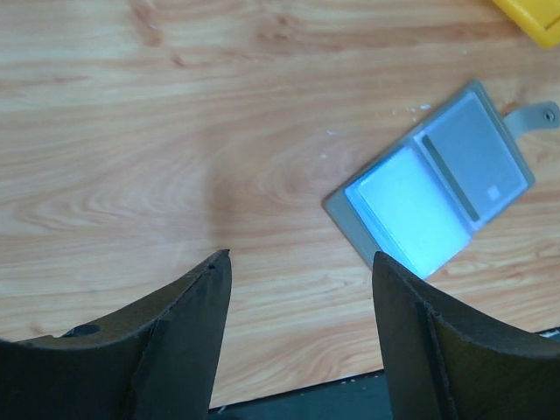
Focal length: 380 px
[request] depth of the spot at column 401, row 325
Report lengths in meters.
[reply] Roughly 0.101 m.
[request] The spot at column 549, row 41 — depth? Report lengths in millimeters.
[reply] Roughly 264 mm.
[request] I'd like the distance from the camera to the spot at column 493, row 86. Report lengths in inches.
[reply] Roughly 11.7 in.
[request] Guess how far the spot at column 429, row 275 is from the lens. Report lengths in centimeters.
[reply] Roughly 29.4 cm.
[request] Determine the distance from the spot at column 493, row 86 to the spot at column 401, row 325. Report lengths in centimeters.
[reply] Roughly 27.4 cm.
